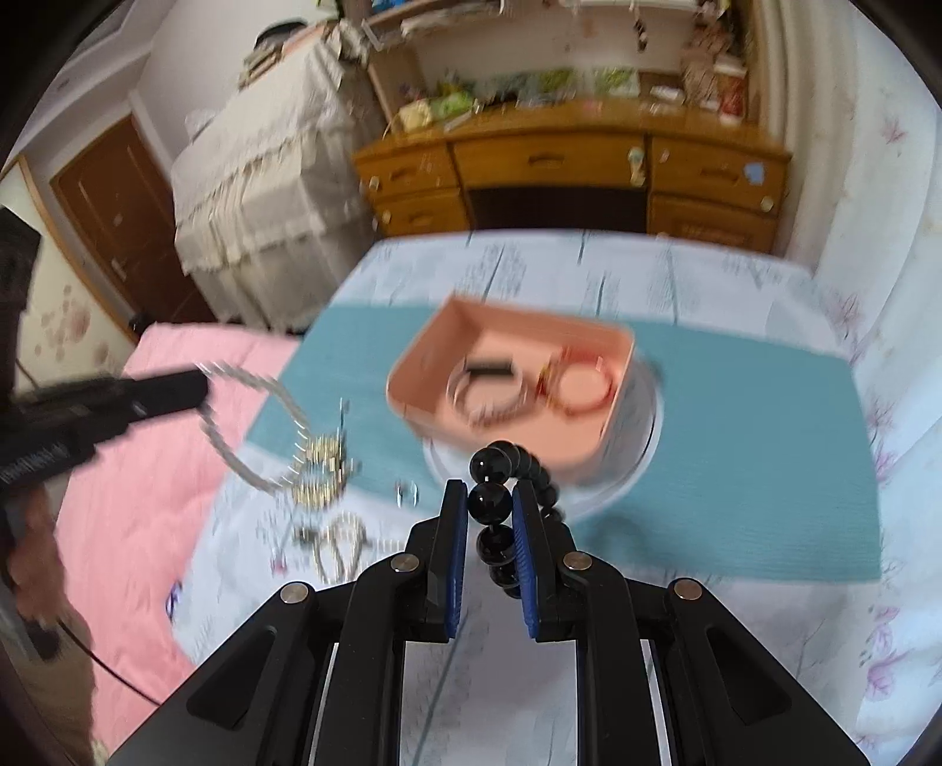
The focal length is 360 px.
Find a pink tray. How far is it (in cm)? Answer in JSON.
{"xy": [465, 328], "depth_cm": 36.0}
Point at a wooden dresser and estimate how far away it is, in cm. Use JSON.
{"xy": [711, 182], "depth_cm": 59.8}
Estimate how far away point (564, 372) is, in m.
0.314
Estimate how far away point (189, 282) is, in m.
2.054
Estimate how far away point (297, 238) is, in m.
1.110
